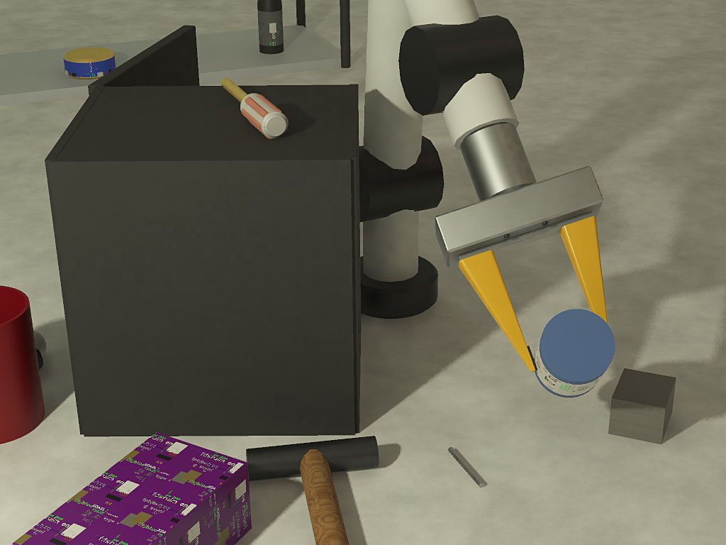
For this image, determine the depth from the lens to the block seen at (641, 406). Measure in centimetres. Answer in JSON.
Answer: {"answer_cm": 106}
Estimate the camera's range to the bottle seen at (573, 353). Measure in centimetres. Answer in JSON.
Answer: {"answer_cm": 95}
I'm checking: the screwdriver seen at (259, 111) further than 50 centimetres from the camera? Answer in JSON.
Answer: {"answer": true}
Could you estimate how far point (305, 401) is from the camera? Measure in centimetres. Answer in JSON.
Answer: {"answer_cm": 107}
